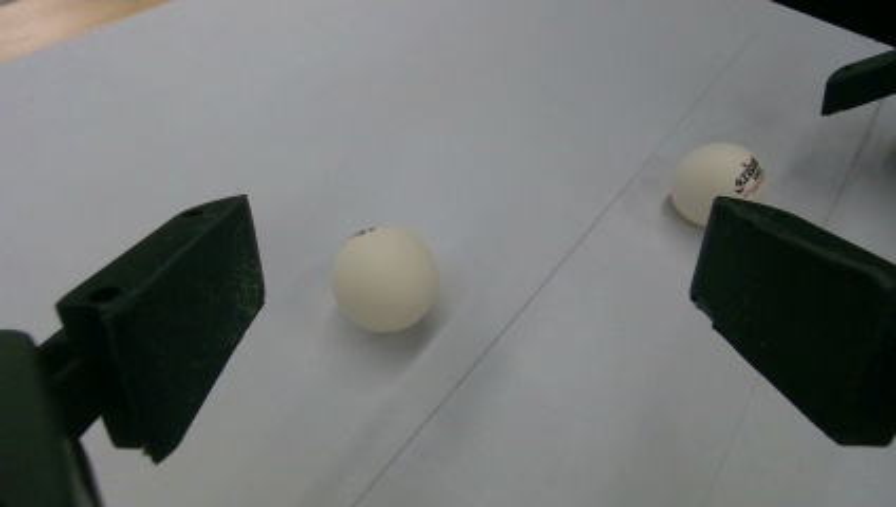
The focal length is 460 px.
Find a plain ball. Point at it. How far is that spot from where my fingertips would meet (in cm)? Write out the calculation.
Where the fingertips would meet: at (467, 233), depth ≈ 10.8 cm
Plain ball: at (385, 279), depth ≈ 16.0 cm
Ahead = object depth − fingertip depth = 16.0 − 10.8 = 5.2 cm
Right of the fingertips ≈ -2.6 cm
Down from the fingertips ≈ 1.4 cm
Distance = √(ahead² + right² + down²) = √(5.2² + (-2.6)² + 1.4²) = 6.0 cm
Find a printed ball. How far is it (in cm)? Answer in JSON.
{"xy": [719, 182], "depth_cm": 20.4}
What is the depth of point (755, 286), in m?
0.078
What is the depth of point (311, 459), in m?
0.155
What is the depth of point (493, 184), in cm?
23.3
